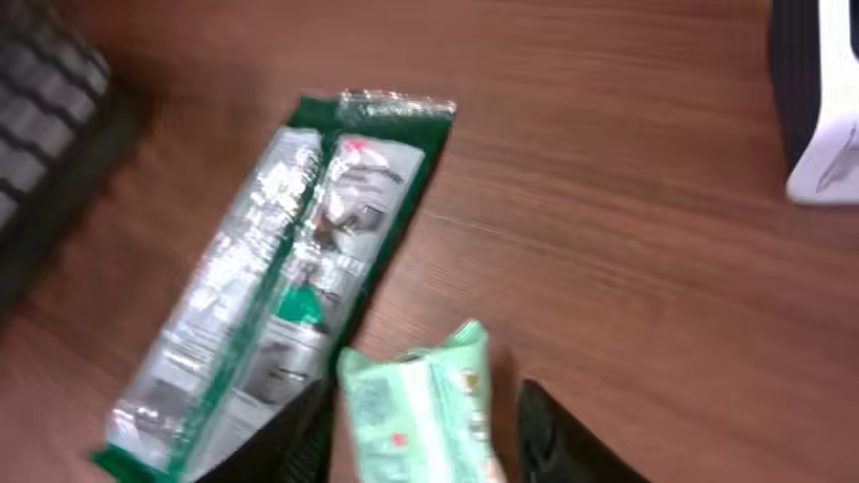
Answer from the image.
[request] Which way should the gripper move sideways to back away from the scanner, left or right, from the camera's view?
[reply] left
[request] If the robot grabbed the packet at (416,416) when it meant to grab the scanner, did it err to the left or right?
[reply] left
